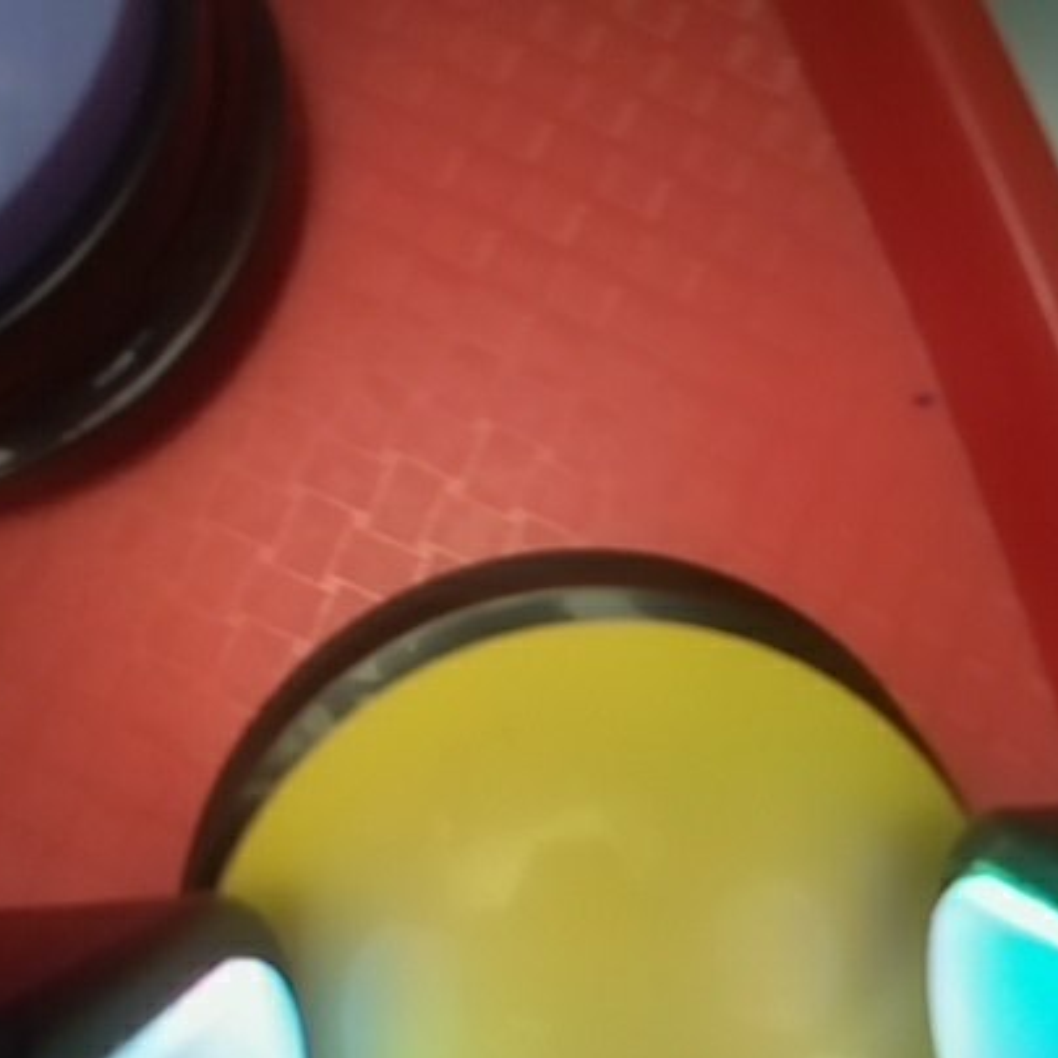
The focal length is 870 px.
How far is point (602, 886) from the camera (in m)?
0.067
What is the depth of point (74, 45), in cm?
6.8
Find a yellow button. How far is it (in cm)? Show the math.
Location: (596, 889)
Edge pixels: (283, 936), (923, 936)
Apparent size = 923 - 283 = 640 px
Physical size ≈ 5.1 cm
Distance from the camera = focal length * physical size / apparent size = 870 * 5.1 / 640 = 6.9 cm
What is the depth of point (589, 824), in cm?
6.7
